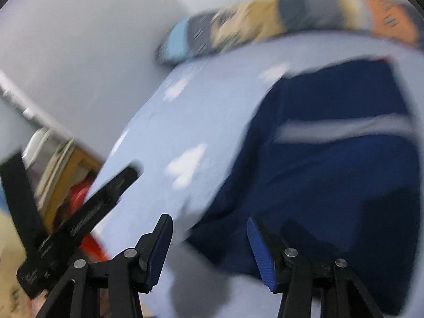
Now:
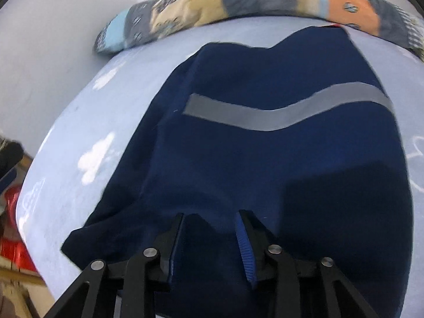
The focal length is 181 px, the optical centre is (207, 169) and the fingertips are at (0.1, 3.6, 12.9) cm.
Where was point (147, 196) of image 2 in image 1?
[256, 202]
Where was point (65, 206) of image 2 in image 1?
[157, 205]
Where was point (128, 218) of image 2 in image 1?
[241, 219]
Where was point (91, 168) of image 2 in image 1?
[185, 174]
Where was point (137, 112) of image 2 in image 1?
[223, 127]
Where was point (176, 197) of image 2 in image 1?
[277, 204]
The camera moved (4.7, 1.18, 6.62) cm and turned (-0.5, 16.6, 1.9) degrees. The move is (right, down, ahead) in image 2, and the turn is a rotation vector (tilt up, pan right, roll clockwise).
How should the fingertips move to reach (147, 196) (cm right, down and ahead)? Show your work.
In image 1: (256, 202)
Lens distortion: too large to triangulate
Depth ≈ 14.8 cm
Right of the camera ≈ -5.2 cm
Down from the camera ≈ 2.3 cm
Offset = (right, down, depth) - fingertips = (-5.2, 2.3, 14.8) - (0.1, 3.6, 12.9) = (-5.3, -1.3, 1.9) cm
Is that point where the fingertips would close? no
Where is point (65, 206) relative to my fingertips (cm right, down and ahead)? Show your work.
In image 1: (157, 205)
Lens distortion: too large to triangulate
Depth ≈ 22.0 cm
Right of the camera ≈ -22.9 cm
Down from the camera ≈ 6.0 cm
Offset = (right, down, depth) - fingertips = (-22.9, 6.0, 22.0) - (0.1, 3.6, 12.9) = (-23.0, 2.4, 9.1) cm
Is that point where the fingertips would close? no
